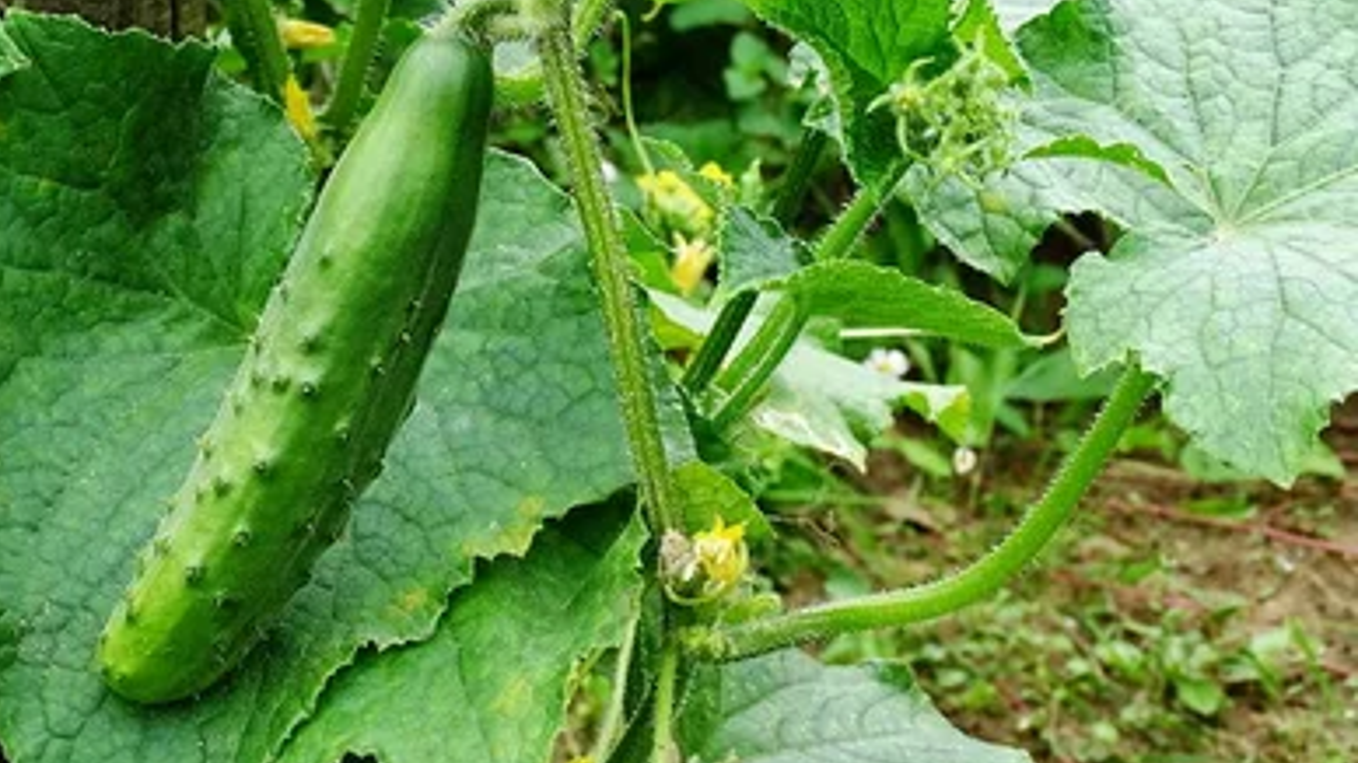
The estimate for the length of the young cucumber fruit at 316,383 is 0.144m.
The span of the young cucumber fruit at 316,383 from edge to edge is 0.032m.
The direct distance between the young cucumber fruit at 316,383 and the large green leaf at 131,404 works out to 0.081m.
